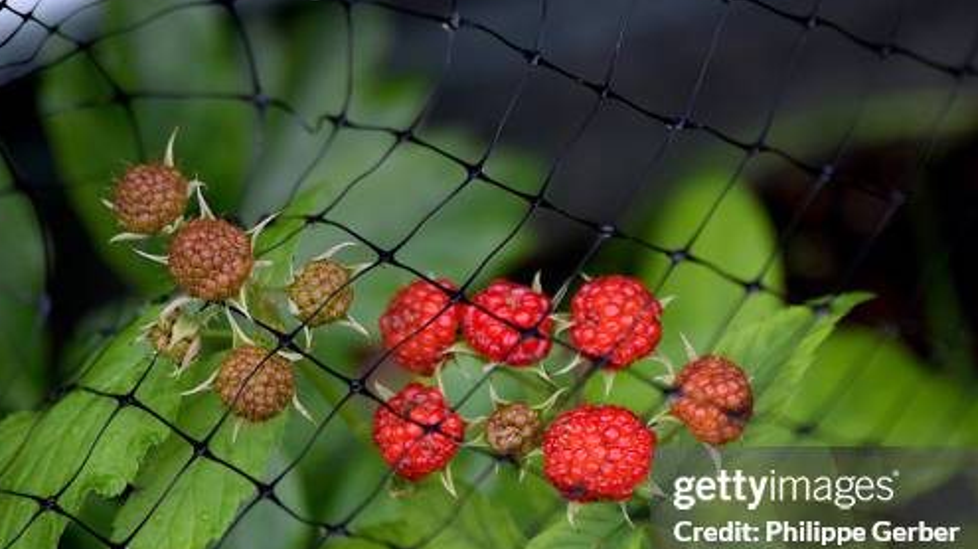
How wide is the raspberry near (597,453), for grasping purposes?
About 1.4 centimeters across.
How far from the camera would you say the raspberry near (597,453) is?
Approximately 26.7 centimeters.
